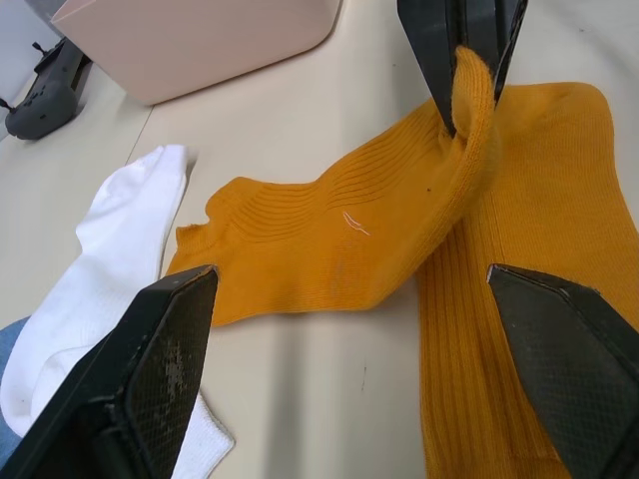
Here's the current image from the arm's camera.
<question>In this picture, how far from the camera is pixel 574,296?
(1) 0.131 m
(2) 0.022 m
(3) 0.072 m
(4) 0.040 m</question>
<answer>(3)</answer>
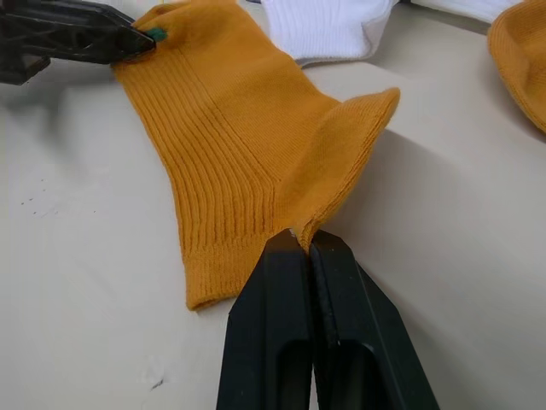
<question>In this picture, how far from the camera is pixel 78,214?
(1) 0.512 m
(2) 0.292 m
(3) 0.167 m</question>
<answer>(3)</answer>
